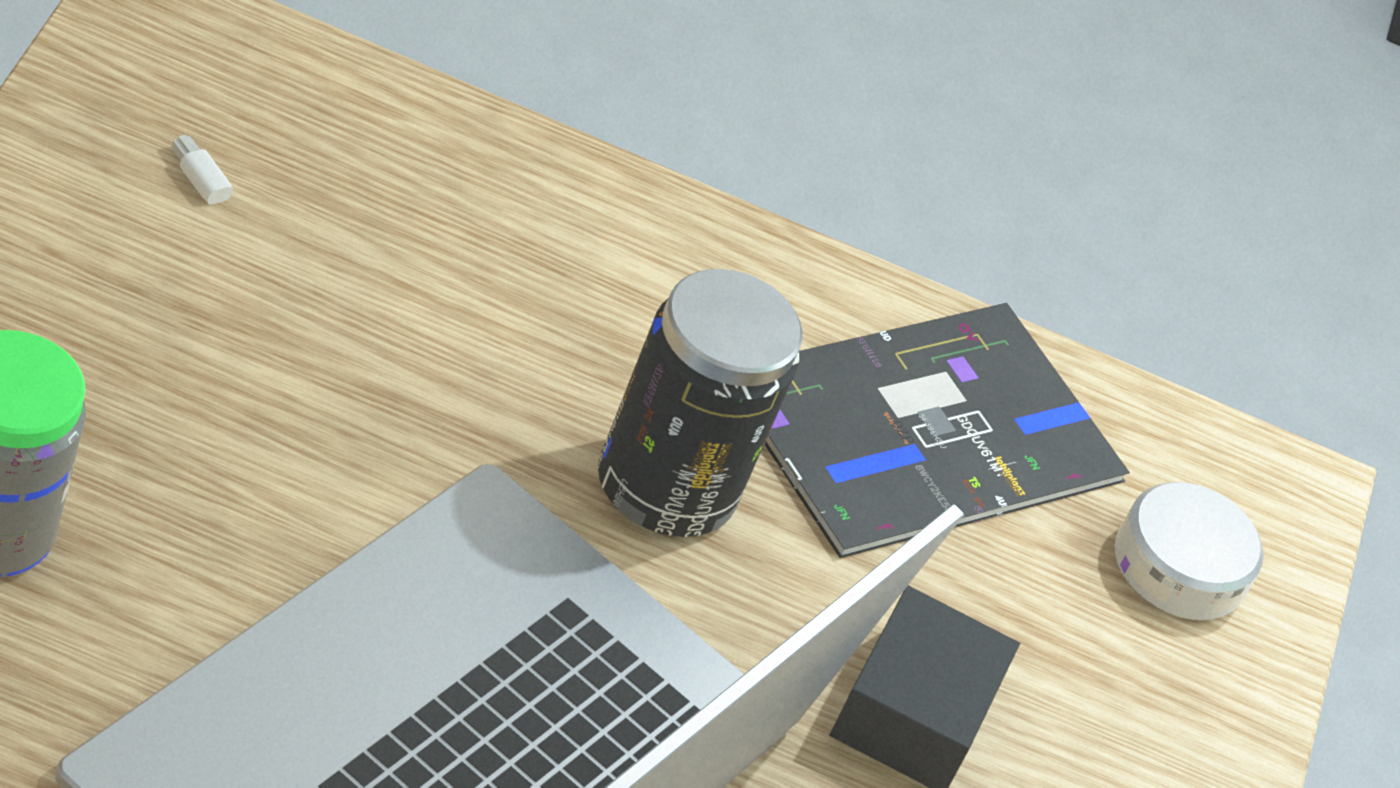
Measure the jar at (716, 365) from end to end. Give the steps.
Physical size ≈ 16.0 cm
Edges: (651, 529), (752, 276)
Size in pixels = √((752 - 651)² + (529 - 276)²) = 272 px
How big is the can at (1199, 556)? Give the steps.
Physical size ≈ 8.4 cm
Edges: (1126, 516), (1251, 585)
Size in pixels = √((1251 - 1126)² + (585 - 516)²) = 143 px
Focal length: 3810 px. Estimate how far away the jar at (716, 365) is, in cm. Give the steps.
Depth = focal length · physical size / size in pixels = 3810 · 16.0 / 272 = 224.1 cm
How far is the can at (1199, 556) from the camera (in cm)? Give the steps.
Depth = focal length · physical size / size in pixels = 3810 · 8.4 / 143 = 223.8 cm
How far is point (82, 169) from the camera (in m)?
2.262
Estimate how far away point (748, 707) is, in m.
1.888
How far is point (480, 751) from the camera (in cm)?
203.5
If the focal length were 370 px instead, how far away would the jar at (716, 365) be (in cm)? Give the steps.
Depth = focal length · physical size / size in pixels = 370 · 16.0 / 272 = 21.8 cm
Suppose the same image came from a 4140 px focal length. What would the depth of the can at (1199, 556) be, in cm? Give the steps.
Depth = focal length · physical size / size in pixels = 4140 · 8.4 / 143 = 243.2 cm
